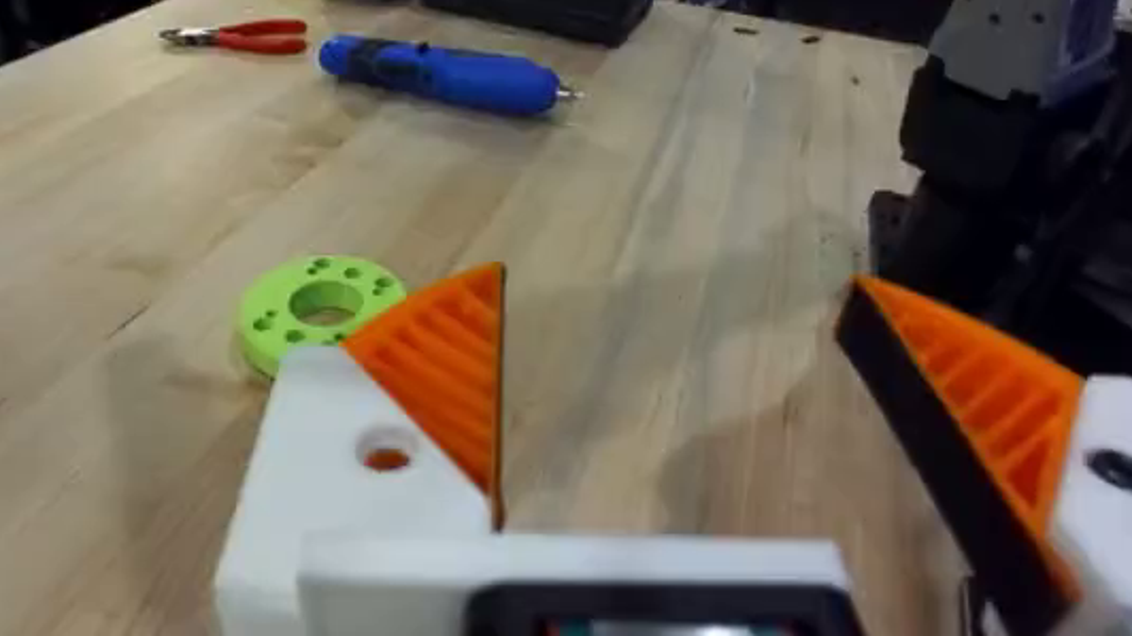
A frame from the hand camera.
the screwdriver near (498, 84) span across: 1.7 inches.
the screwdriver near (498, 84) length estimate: 8.8 inches.
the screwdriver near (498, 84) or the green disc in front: The green disc.
